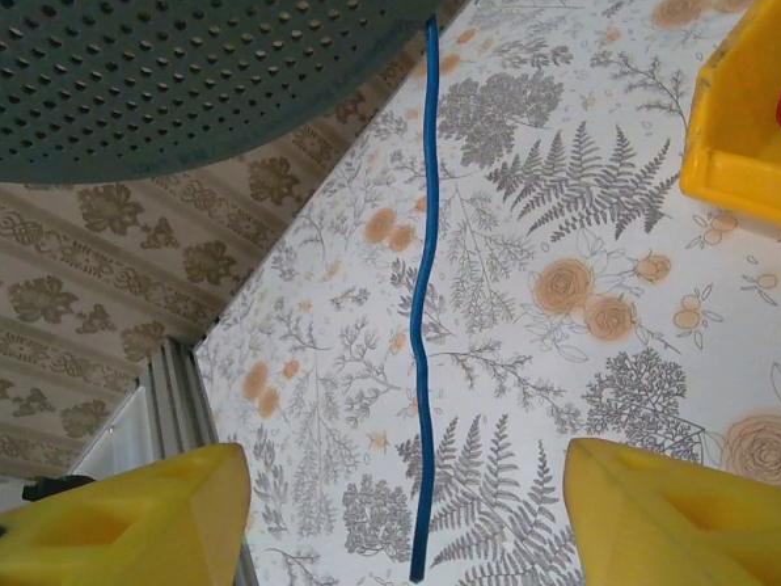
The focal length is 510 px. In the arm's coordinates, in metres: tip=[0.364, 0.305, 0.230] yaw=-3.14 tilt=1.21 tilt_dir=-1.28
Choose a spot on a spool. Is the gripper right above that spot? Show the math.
Spool: at (201, 49)
Going straight down, the gripper lands at: (700, 583)
Error right in the image ≈ -0.006 m
Error up in the image ≈ 0.069 m
Image right, in the arm's axes = (cos(yaw), sin(yaw)) = (cos(-3.14), sin(-3.14)) = (-1.000, -0.002)
Image up, in the arm's axes = (-sin(yaw), cos(yaw)) = (0.002, -1.000)
Move = error right · image right + error up · image up = -0.006 · (-1.000, -0.002) + 0.069 · (0.002, -1.000) = (0.006, -0.069) m
Goal = tip + move = (0.364, 0.305) + (0.006, -0.069) = (0.370, 0.236) m
Distance to move = √(0.006² + (-0.069)²) = 0.069 m
Lined up (within 0.02 m)? 0.069 ≥ 0.02, so no
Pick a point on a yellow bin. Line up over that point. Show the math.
Yellow bin: at (744, 127)
Going straight down, the gripper lands at: (700, 583)
Error right in the image ≈ 0.103 m
Error up in the image ≈ 0.197 m
Image right, in the arm's axes = (cos(yaw), sin(yaw)) = (cos(-3.14), sin(-3.14)) = (-1.000, -0.002)
Image up, in the arm's axes = (-sin(yaw), cos(yaw)) = (0.002, -1.000)
Move = error right · image right + error up · image up = 0.103 · (-1.000, -0.002) + 0.197 · (0.002, -1.000) = (-0.103, -0.197) m
Goal = tip + move = (0.364, 0.305) + (-0.103, -0.197) = (0.261, 0.108) m
Distance to move = √((-0.103)² + (-0.197)²) = 0.222 m
Lined up to begin with (within 0.02 m)? 0.222 ≥ 0.02, so no
